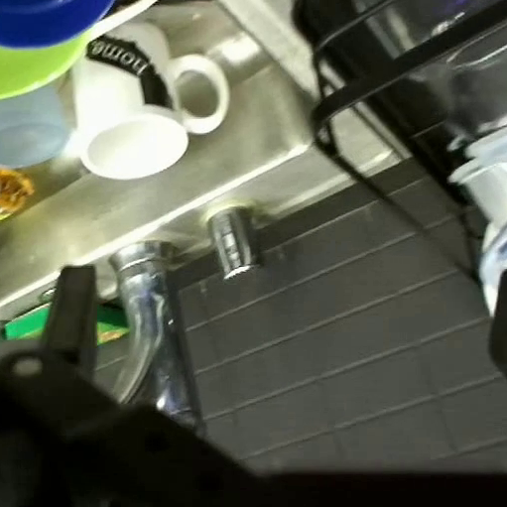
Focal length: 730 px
The white mug seen at column 136, row 122 is roughly 125 mm across.
